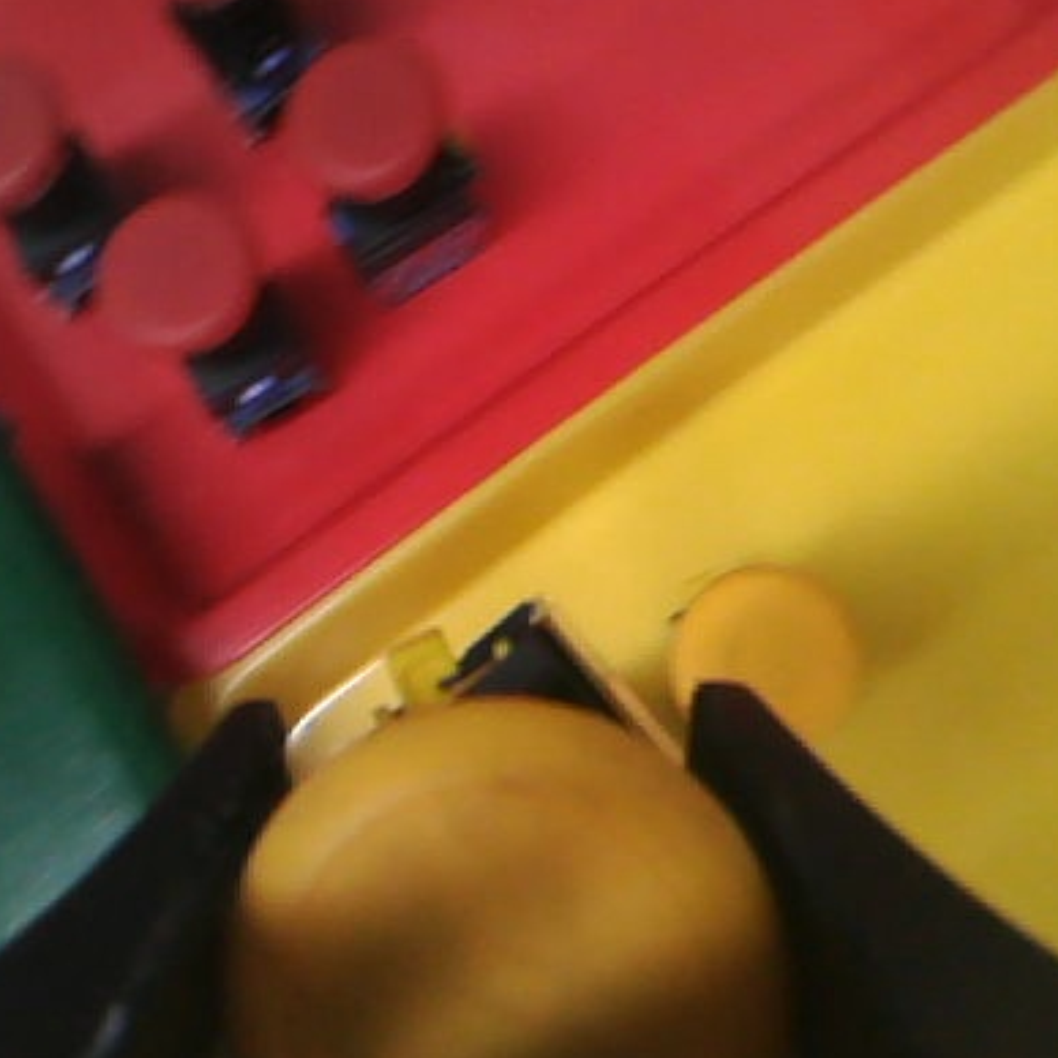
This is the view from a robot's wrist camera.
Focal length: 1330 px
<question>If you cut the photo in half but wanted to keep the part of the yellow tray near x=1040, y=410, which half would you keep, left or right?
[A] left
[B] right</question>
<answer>B</answer>
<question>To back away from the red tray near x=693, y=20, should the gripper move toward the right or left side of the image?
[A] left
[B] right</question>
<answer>A</answer>
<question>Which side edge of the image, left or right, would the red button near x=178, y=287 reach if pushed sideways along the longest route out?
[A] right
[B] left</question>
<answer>A</answer>
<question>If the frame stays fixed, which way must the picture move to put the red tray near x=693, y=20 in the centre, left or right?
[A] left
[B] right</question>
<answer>A</answer>
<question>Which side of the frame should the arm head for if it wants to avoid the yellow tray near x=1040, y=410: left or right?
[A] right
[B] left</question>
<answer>B</answer>
